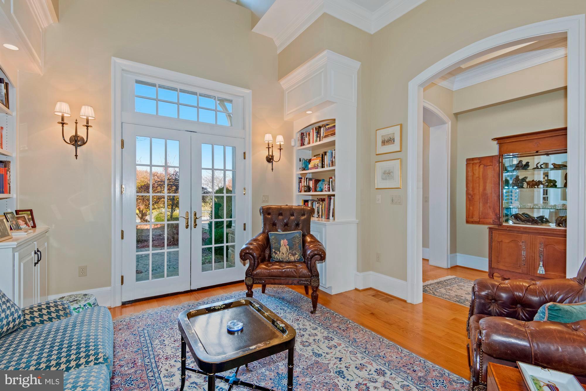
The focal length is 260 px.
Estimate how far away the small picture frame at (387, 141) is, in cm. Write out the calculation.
Edges: (388, 126), (388, 153)
True size ≈ 34.0 cm
Size in the image = 153 − 126 = 27 px
Depth = focal length × true size / size in the image = 260 × 34.0 / 27 = 327.4 cm
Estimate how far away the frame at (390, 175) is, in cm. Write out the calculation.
Edges: (388, 159), (388, 189)
True size ≈ 36.8 cm
Size in the image = 189 − 159 = 30 px
Depth = focal length × true size / size in the image = 260 × 36.8 / 30 = 318.9 cm
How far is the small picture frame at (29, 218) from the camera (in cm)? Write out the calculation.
Edges: (15, 210), (36, 226)
True size ≈ 25.4 cm
Size in the image = √((36 − 15)² + (226 − 210)²) = 26 px
Depth = focal length × true size / size in the image = 260 × 25.4 / 26 = 254.0 cm
